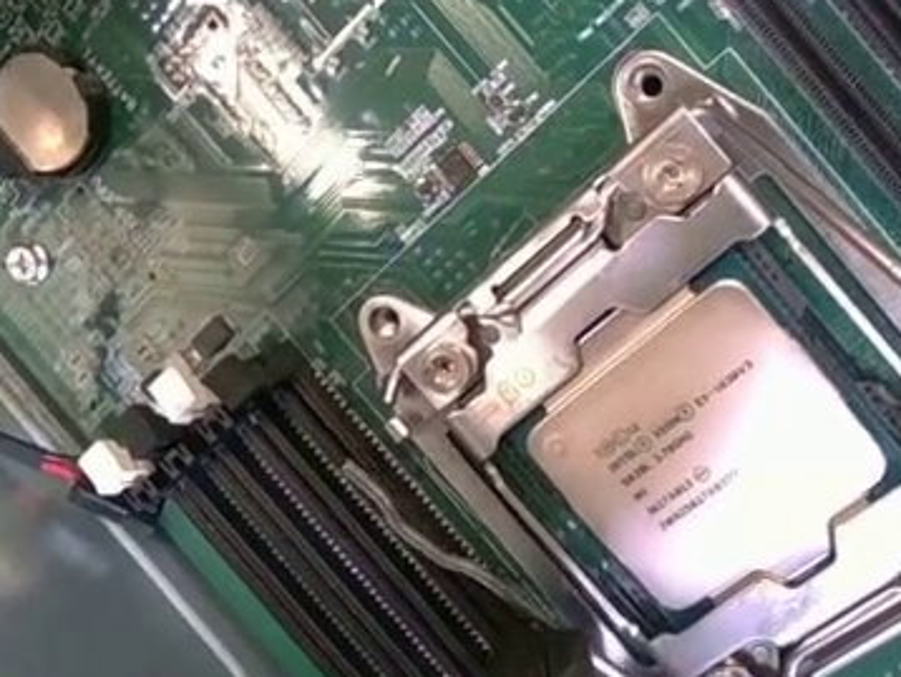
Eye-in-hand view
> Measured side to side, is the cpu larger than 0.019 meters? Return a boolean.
True
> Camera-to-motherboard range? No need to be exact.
0.16 meters.
